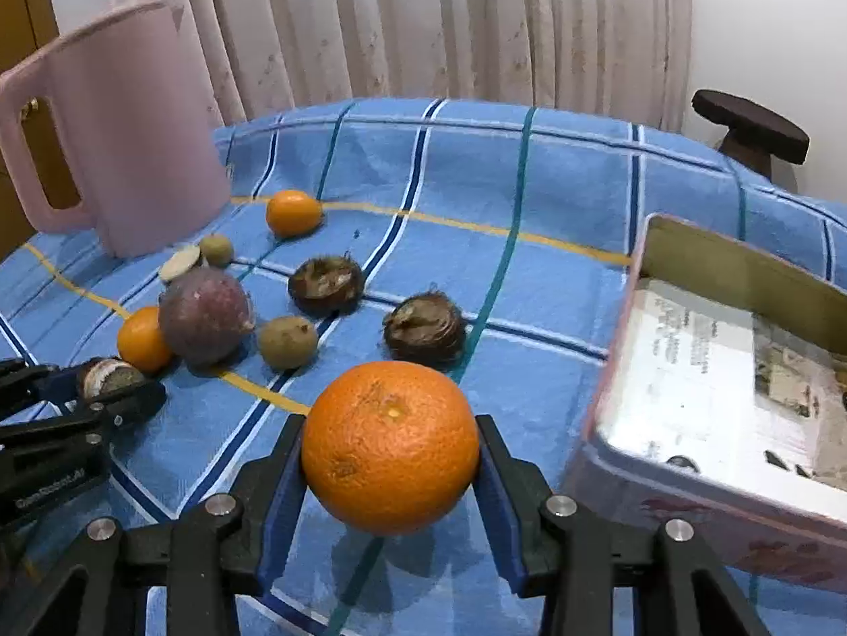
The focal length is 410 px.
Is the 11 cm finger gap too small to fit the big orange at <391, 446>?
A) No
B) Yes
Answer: A) No
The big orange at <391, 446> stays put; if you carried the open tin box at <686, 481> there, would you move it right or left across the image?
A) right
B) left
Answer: B) left
